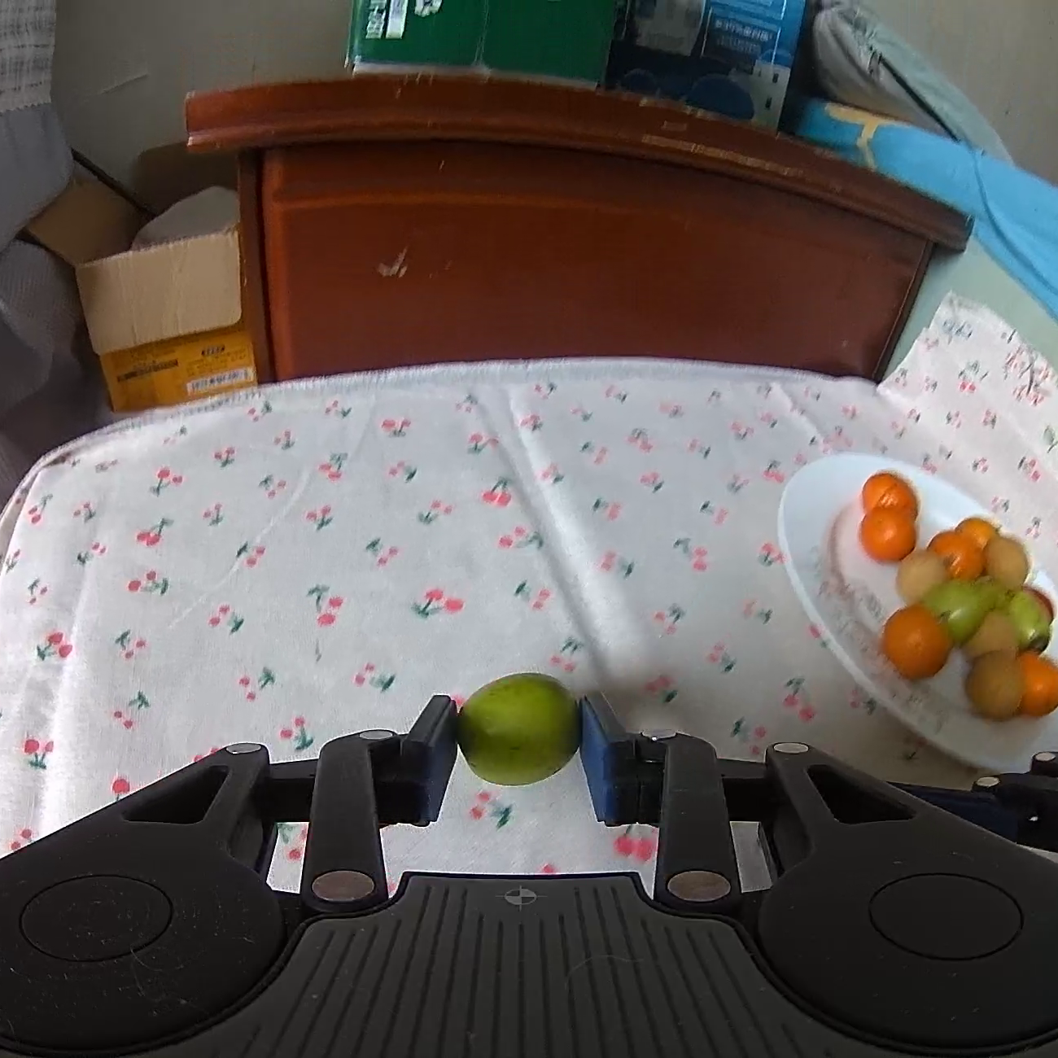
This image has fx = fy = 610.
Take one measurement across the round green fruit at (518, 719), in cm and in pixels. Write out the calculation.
True size ≈ 2.8 cm
Edge pixels: (518, 674), (518, 786)
Size in the image = 786 - 674 = 112 px
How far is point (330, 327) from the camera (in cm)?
28.1
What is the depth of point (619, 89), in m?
0.412
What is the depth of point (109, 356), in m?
0.356
